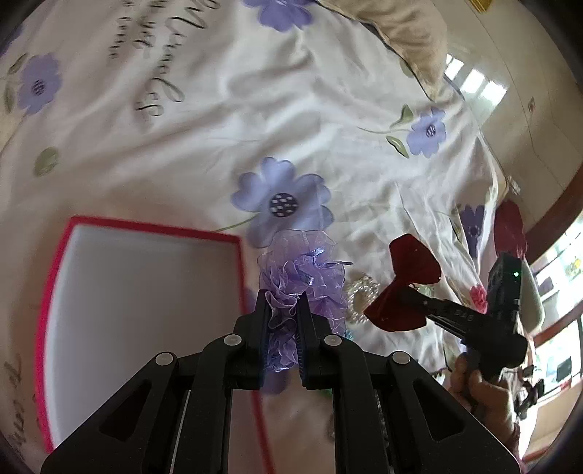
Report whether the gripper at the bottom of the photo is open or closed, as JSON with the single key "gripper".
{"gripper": "closed"}

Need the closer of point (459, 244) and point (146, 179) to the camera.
point (146, 179)

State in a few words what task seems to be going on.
Picking up frilly purple fabric

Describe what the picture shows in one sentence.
A black gripper reaches toward a sheer, frilly purple item on a white cloth printed with purple flowers, with a pink-rimmed white tray on the left and a hand holding another black gripper with a dark red piece on the right.

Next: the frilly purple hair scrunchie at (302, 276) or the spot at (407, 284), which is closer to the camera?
the frilly purple hair scrunchie

